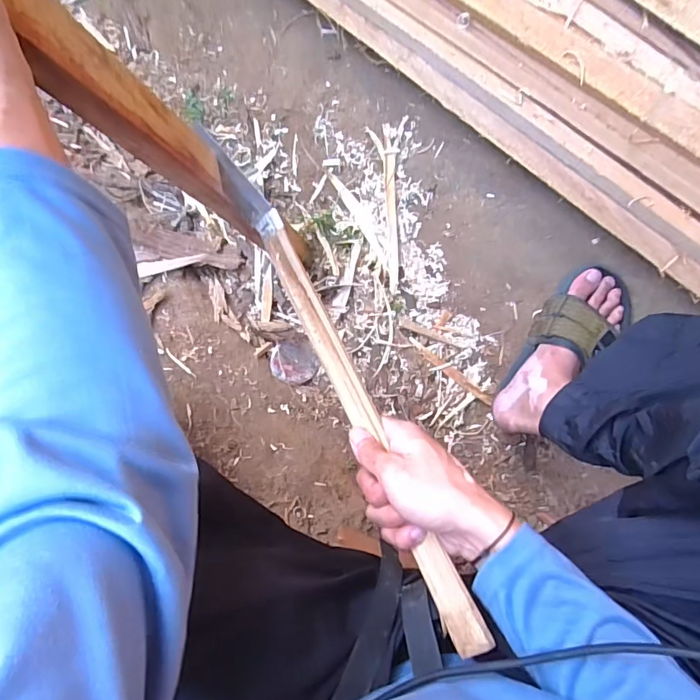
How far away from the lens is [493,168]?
2.194 ft

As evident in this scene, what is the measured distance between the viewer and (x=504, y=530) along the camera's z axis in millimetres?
322

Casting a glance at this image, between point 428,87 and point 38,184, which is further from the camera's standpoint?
point 428,87

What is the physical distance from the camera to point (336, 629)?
36.6cm

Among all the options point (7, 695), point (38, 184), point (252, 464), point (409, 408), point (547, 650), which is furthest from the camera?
point (409, 408)

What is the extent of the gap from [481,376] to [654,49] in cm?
45.2

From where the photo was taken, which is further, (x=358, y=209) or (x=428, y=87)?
(x=358, y=209)

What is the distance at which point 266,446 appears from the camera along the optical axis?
68.5 cm

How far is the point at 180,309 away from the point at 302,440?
272mm

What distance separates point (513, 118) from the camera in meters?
0.550

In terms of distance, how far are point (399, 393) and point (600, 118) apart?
1.466 feet

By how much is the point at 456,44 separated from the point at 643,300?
41.3 centimetres

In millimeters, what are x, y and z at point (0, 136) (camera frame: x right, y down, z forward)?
(-192, -118, 257)

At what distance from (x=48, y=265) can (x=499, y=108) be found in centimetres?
51.5

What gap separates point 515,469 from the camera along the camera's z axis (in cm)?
74.3

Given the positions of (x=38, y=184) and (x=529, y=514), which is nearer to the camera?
(x=38, y=184)

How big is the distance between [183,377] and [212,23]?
58.9 cm

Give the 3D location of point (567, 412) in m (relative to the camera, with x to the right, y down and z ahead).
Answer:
(0.252, 0.073, 0.544)

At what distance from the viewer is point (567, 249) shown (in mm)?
660

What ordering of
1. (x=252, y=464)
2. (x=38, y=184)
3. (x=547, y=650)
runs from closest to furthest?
(x=38, y=184) < (x=547, y=650) < (x=252, y=464)

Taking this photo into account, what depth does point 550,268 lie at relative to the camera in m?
0.666

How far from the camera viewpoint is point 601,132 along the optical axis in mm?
502

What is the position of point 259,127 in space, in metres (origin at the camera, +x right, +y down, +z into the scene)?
(-0.153, -0.377, 0.794)
